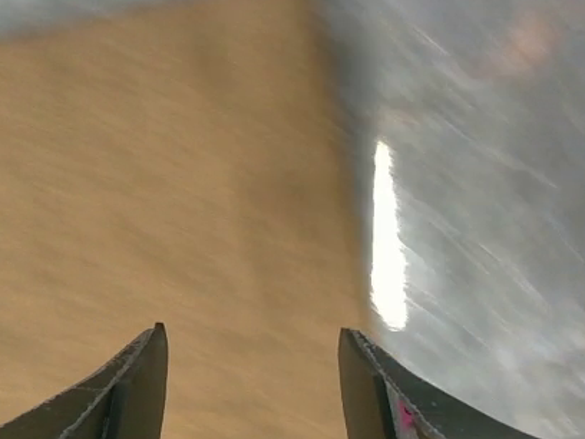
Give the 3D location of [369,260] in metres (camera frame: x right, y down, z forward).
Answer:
(0.027, 0.015, 0.198)

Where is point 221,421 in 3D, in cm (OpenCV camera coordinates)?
(-2.8, 8.0, 21.6)

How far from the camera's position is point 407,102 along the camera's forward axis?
18.5 cm

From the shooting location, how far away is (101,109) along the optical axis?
187mm

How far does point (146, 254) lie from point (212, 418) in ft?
0.234

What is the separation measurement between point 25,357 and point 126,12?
0.441ft

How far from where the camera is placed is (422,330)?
0.673 ft

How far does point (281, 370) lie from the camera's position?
21.0 cm

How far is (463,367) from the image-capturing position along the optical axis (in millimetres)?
208

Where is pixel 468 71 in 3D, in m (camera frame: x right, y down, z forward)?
(0.055, -0.046, 0.182)

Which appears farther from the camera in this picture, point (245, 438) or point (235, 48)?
point (245, 438)

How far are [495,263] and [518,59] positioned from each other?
6.7cm

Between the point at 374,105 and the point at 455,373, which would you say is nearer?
the point at 374,105

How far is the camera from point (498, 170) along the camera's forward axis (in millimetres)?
190

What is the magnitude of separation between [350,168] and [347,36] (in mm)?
41

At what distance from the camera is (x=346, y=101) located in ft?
0.608

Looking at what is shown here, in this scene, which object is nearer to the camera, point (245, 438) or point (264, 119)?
point (264, 119)

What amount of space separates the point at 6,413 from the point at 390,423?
0.620ft

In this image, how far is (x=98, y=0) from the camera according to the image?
0.178m

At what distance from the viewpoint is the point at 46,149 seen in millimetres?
190

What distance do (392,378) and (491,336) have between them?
11.3 cm
